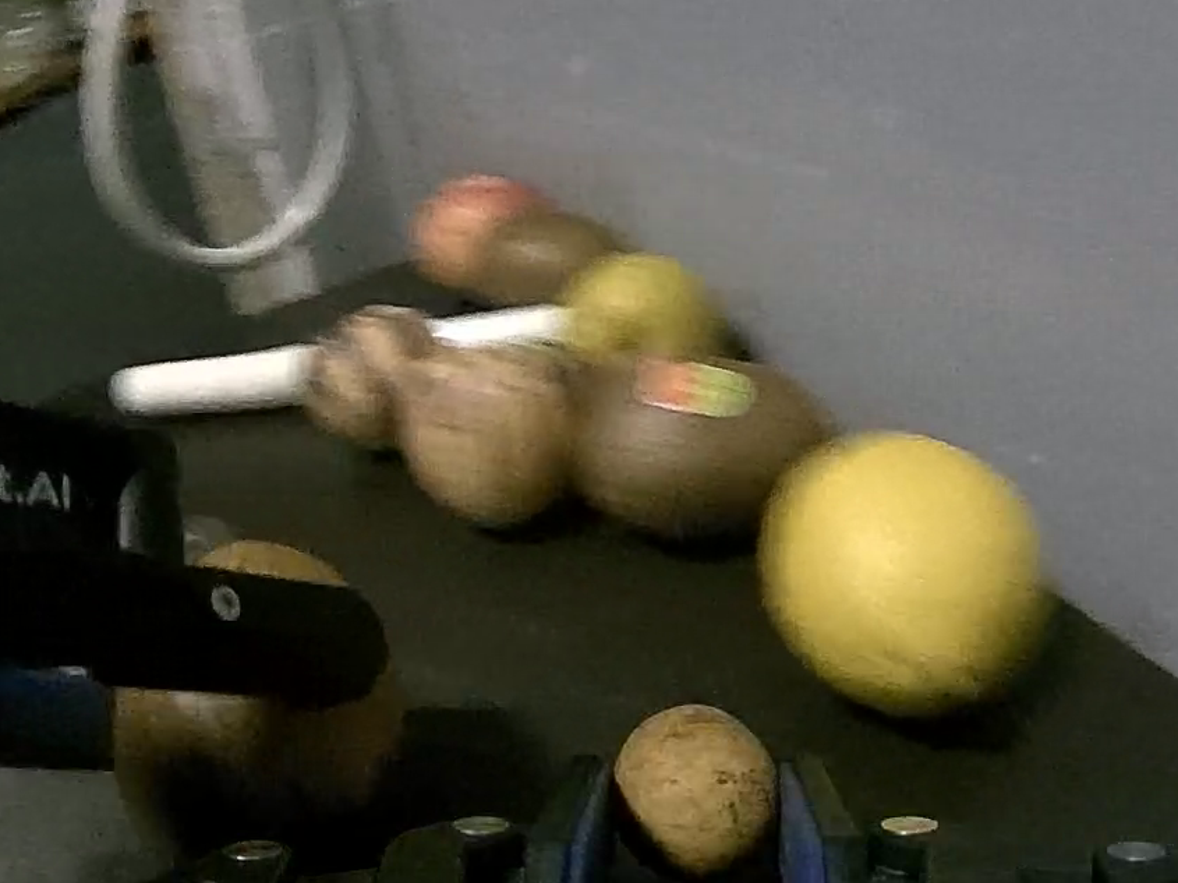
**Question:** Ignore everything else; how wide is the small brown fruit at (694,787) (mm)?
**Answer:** 21

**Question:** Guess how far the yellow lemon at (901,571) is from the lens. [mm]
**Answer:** 191

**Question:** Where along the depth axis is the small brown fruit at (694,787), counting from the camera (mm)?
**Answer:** 139

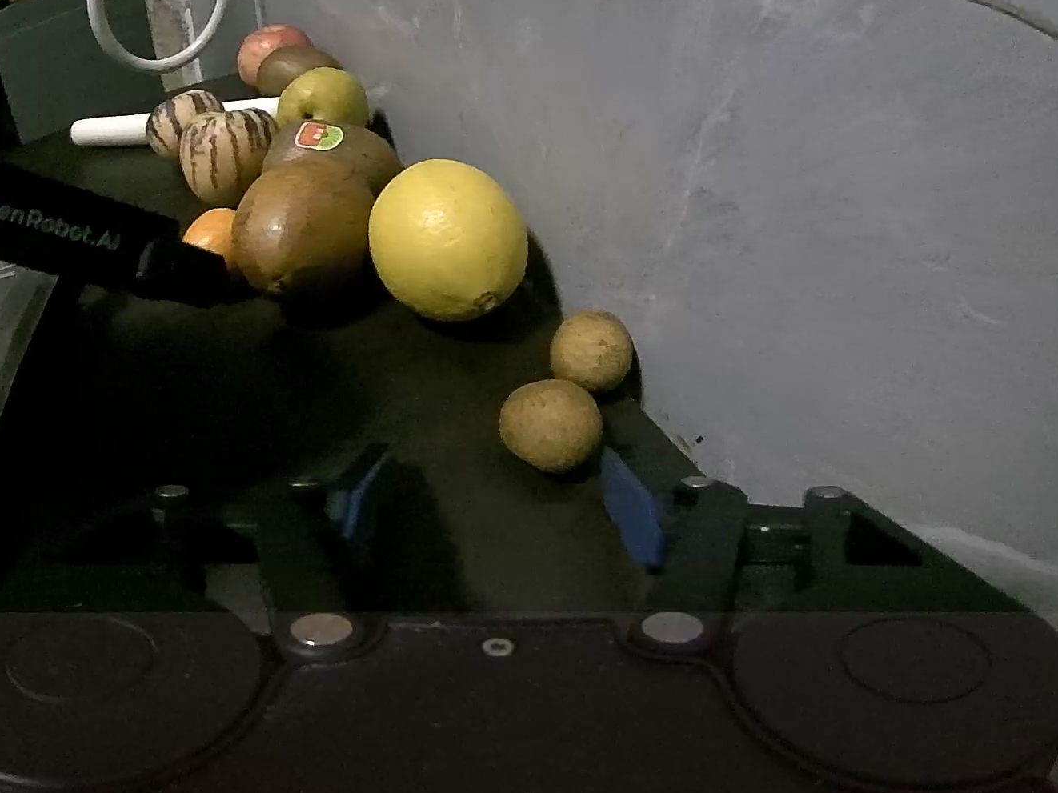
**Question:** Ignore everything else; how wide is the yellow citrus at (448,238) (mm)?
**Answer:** 51

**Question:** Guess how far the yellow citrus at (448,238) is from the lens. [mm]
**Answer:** 190

